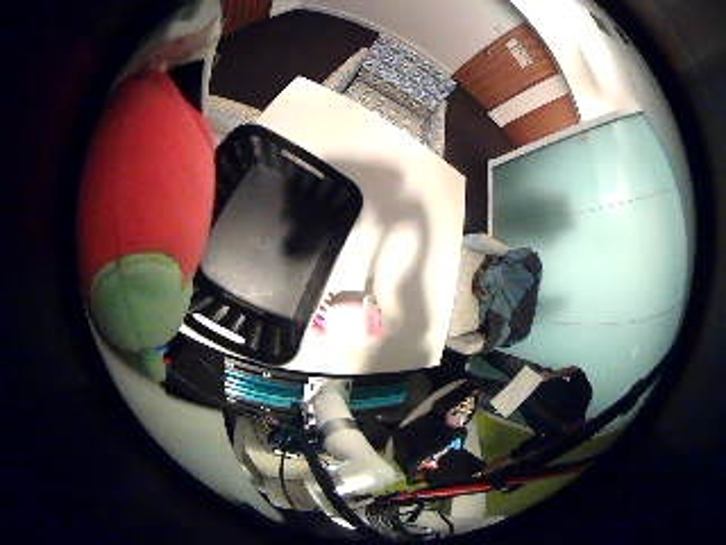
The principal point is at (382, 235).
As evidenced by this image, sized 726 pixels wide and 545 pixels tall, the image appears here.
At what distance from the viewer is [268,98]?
1.085 metres

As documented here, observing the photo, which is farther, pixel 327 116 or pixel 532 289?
pixel 532 289

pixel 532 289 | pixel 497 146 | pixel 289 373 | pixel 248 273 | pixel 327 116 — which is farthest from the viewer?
pixel 497 146

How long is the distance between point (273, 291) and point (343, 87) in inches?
44.24

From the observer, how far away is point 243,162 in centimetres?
29.6

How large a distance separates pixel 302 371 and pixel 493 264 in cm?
141.9

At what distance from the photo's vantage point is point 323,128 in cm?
44.0

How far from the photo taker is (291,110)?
0.396m

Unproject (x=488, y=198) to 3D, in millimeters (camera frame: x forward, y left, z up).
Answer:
(2393, -1658, 507)

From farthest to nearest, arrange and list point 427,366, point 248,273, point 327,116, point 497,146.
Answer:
point 497,146 > point 427,366 > point 327,116 > point 248,273

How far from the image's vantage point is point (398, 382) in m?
0.473

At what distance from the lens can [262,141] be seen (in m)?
0.270

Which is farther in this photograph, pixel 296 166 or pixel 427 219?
pixel 427 219

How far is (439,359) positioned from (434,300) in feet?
0.797

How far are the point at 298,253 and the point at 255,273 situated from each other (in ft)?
0.359

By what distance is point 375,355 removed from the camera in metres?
0.413

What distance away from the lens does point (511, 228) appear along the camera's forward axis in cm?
195.5

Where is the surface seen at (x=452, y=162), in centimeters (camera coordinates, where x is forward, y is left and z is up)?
(210.7, -93.0, 92.5)

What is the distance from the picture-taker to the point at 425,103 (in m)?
1.100

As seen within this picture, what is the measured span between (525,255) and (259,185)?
1716mm

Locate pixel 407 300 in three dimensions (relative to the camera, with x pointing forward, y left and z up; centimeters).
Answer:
(49.0, -7.1, -21.1)

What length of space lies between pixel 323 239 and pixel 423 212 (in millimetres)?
341
